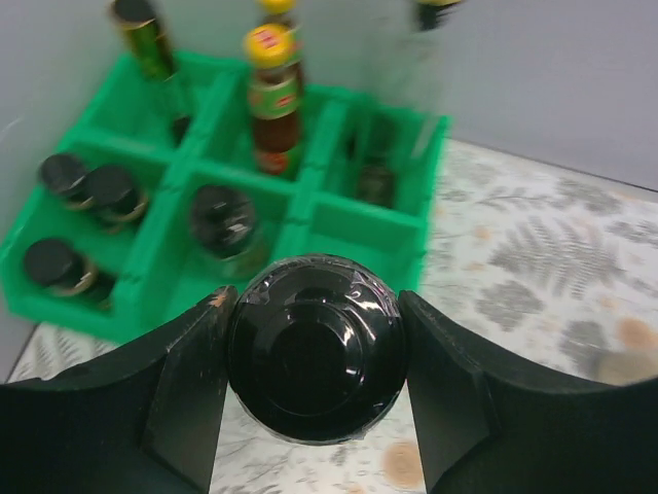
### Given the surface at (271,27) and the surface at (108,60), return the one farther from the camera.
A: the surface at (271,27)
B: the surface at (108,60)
B

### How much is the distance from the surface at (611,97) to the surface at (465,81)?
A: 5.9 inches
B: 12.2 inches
A

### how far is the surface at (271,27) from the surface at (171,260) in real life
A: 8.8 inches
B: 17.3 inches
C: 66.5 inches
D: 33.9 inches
A

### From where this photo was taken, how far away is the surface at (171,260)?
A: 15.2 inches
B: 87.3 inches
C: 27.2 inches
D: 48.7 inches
A

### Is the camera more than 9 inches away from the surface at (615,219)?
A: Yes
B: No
A

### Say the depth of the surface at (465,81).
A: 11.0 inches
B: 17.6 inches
B

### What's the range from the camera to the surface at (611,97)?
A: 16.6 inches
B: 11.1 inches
A

